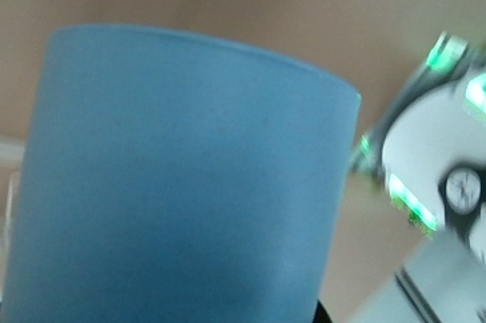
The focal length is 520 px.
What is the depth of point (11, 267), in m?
0.109
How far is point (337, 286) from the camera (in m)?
0.798
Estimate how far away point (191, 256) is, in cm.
9.4
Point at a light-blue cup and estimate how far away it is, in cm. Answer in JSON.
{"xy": [186, 158], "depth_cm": 9.3}
